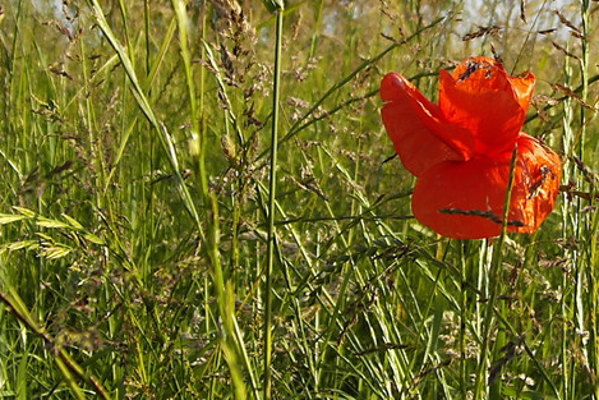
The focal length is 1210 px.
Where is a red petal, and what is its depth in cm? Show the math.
Pixel: (484, 193)
Edge pixels: (413, 212), (561, 175)
Size in the image = sqrt((561 - 413)^2 + (212 - 175)^2) = 153 px
True size: about 5.1 cm
Depth = focal length * true size / size in the image = 1210 * 5.1 / 153 = 40.3 cm
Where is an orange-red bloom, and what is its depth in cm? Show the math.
Pixel: (471, 151)
Edge pixels: (396, 73), (528, 231)
Size in the image = sqrt((528 - 396)^2 + (231 - 73)^2) = 206 px
True size: about 7.1 cm
Depth = focal length * true size / size in the image = 1210 * 7.1 / 206 = 41.7 cm
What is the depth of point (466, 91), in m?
0.420
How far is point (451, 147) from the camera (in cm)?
41.6
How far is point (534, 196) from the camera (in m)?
0.391
